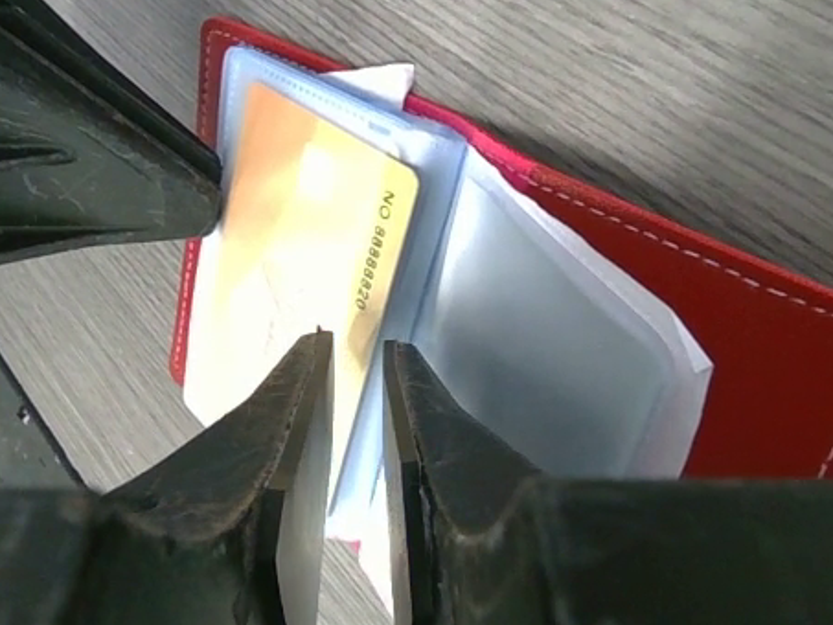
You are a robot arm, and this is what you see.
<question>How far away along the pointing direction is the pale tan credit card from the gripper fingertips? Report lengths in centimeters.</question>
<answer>2.8 cm</answer>
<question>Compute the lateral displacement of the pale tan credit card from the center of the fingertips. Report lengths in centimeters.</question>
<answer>0.6 cm to the left</answer>
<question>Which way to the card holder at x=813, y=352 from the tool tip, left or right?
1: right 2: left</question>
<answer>1</answer>
